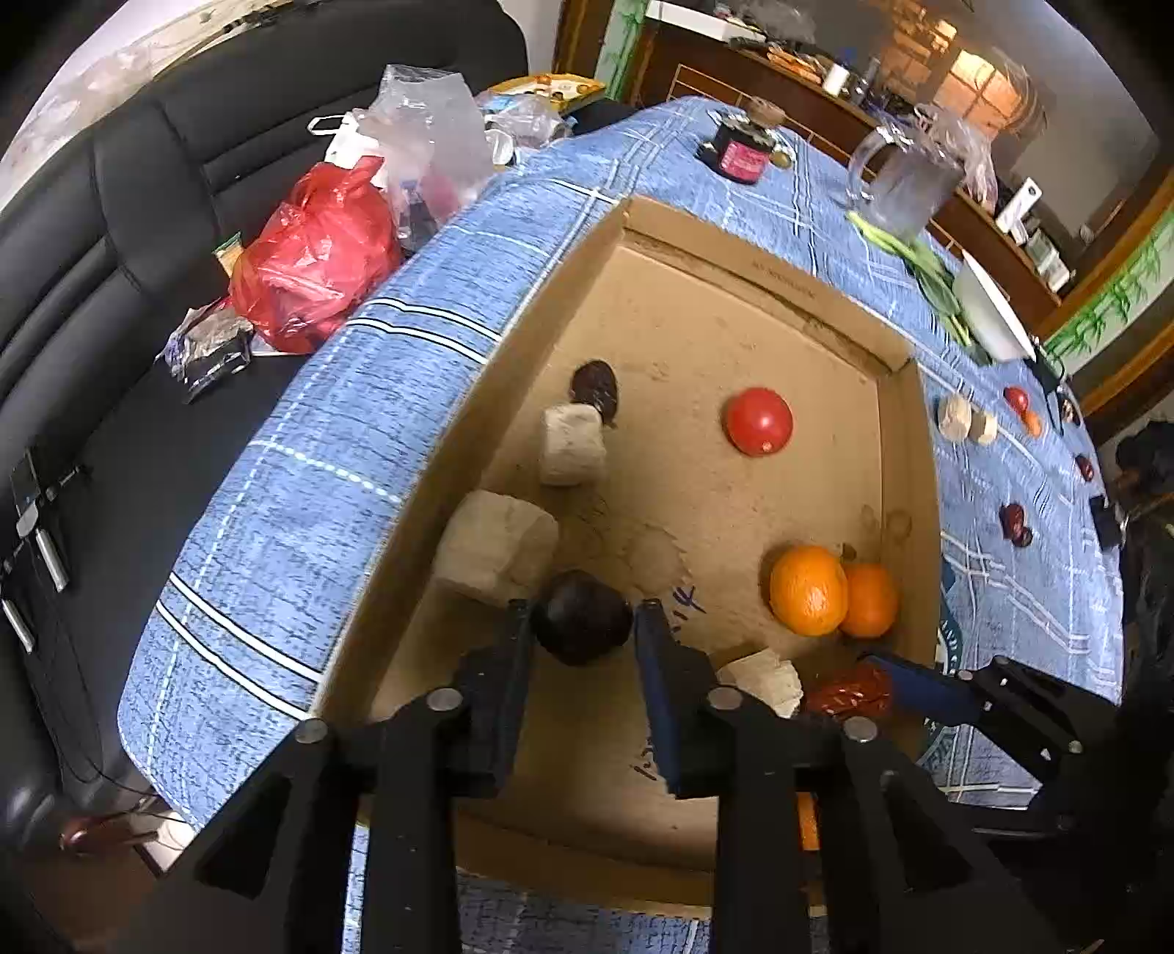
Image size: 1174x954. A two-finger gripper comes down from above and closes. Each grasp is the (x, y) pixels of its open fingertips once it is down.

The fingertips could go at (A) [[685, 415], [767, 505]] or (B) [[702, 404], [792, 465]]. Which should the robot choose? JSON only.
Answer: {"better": "B", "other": "slips"}

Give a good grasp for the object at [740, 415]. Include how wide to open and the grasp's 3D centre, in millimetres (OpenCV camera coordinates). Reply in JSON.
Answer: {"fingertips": [[709, 392], [786, 476]], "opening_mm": 52, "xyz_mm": [73, -27, 192]}

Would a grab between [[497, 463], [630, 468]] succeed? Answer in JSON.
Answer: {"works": true}

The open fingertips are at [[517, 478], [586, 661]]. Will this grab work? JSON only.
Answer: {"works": false, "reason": "finger_hits_object"}

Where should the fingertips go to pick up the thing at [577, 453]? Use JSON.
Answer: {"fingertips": [[505, 466], [617, 455]]}

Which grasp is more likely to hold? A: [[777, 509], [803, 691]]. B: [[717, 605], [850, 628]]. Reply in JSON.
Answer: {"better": "A", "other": "blocked"}

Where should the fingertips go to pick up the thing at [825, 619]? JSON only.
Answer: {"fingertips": [[773, 532], [807, 666]]}

